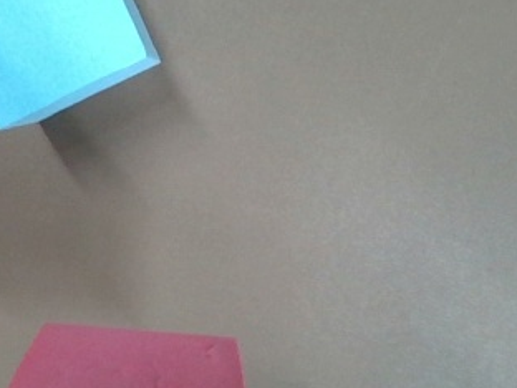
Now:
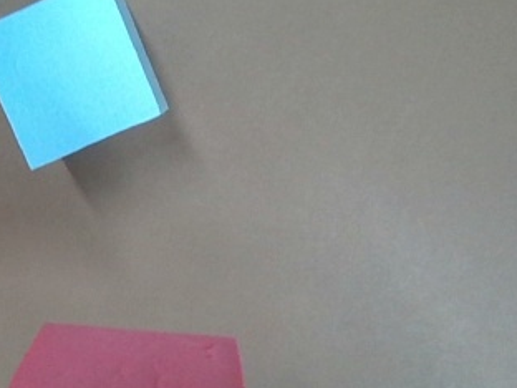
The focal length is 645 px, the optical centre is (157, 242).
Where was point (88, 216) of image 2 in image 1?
[73, 192]
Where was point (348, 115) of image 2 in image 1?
[372, 62]
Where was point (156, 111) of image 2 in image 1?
[142, 57]
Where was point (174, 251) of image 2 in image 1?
[174, 229]
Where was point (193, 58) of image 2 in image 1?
[187, 2]
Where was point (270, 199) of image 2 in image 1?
[283, 165]
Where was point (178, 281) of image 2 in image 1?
[179, 264]
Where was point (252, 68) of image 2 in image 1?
[257, 11]
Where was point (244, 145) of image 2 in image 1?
[250, 102]
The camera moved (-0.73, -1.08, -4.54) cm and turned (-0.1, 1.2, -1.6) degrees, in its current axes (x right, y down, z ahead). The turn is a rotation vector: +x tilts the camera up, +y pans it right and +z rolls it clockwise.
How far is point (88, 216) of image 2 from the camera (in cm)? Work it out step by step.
Match in image 1: (73, 192)
Lens distortion: small
With the camera's turn undone = (73, 192) rotated by (0.1, -1.2, 1.6) degrees = (61, 188)
Shift in y = 188 - 216 = -28 px
Pixels from centre = 188 - 242 = -54 px
Depth = (focal length * move down - pixels from centre * move ahead) / shift = (645 * (-1.08) - (-54) * (-4.54)) / (-28) = (-696.6 - 245.16) / (-28) = -941.76 / (-28) = 33.6 cm
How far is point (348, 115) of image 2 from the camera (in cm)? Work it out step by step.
Match in image 1: (372, 62)
Lens distortion: small
With the camera's turn undone = (372, 62) rotated by (0.1, -1.2, 1.6) degrees = (362, 68)
Shift in y = 68 - 115 = -47 px
Pixels from centre = 68 - 242 = -174 px
Depth = (focal length * move down - pixels from centre * move ahead) / shift = (645 * (-1.08) - (-174) * (-4.54)) / (-47) = (-696.6 - 789.96) / (-47) = -1486.56 / (-47) = 31.6 cm
